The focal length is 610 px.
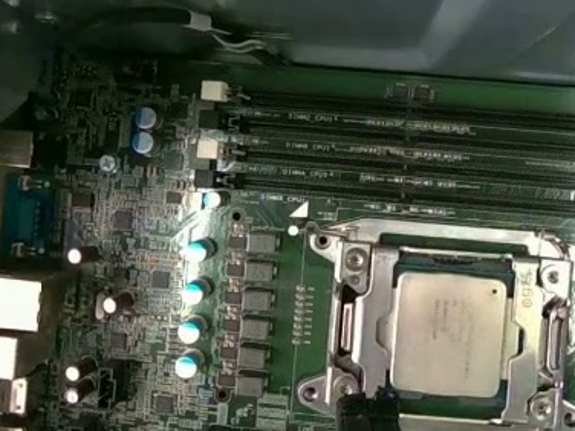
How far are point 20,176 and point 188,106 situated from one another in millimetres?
67

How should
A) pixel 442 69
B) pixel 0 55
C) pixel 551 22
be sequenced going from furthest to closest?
pixel 442 69
pixel 0 55
pixel 551 22

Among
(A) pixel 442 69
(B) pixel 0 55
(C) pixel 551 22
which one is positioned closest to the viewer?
(C) pixel 551 22

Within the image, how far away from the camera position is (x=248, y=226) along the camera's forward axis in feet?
0.736

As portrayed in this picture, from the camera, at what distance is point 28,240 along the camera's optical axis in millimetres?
228

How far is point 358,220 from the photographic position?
0.718 ft

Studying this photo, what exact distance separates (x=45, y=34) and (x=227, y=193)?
0.080 metres

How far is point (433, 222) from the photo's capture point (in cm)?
21.7

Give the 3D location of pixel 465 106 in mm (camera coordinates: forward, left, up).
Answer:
(212, -64, 39)

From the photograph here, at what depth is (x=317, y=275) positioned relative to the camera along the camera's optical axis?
0.223 metres

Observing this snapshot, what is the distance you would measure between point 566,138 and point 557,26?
0.075 meters

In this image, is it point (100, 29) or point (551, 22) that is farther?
point (100, 29)

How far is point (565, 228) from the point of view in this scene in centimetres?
21.2

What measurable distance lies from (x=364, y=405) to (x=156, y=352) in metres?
0.107

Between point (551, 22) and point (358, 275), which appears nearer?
point (551, 22)

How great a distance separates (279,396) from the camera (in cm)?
22.8

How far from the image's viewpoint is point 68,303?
0.233 m

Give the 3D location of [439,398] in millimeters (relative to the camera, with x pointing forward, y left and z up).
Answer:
(219, -54, -65)

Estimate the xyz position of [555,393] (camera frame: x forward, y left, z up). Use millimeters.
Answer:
(212, -94, -62)

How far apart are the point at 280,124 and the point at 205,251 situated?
53 mm

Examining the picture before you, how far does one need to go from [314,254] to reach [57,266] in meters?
0.093

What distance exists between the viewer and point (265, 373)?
0.741ft
